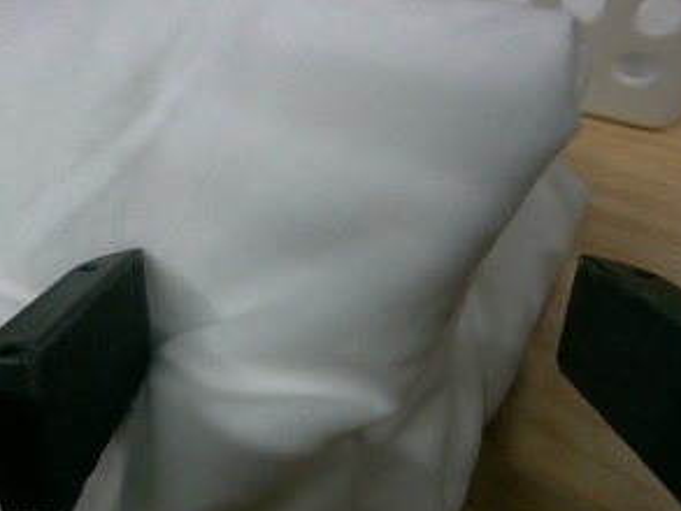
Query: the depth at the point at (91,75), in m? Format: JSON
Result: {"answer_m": 0.088}
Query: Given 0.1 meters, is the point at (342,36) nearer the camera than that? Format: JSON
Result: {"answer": true}
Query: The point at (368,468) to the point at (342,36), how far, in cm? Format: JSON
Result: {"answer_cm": 6.9}
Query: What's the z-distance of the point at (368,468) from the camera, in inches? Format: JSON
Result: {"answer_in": 3.3}
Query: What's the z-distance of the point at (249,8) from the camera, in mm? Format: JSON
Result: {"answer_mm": 81}
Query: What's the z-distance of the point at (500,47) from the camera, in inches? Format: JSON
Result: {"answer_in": 2.8}
